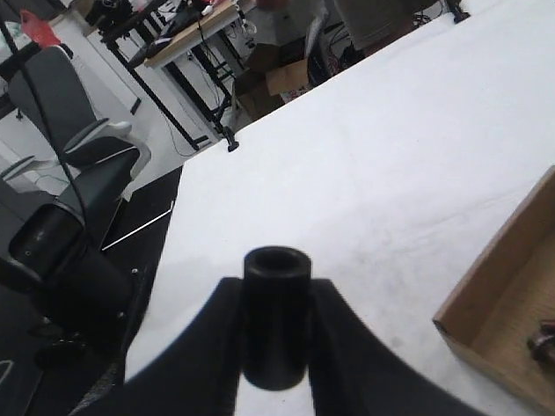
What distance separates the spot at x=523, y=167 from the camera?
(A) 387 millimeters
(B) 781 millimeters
(A) 387 millimeters
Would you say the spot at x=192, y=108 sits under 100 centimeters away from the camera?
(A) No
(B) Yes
(A) No
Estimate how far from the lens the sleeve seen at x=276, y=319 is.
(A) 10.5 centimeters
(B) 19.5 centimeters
(A) 10.5 centimeters
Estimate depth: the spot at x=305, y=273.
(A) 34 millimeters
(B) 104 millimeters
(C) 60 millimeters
(B) 104 millimeters
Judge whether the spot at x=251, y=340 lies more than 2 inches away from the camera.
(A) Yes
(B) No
(A) Yes
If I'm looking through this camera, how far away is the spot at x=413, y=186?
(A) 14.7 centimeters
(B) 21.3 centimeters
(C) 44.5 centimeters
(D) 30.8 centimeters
(C) 44.5 centimeters
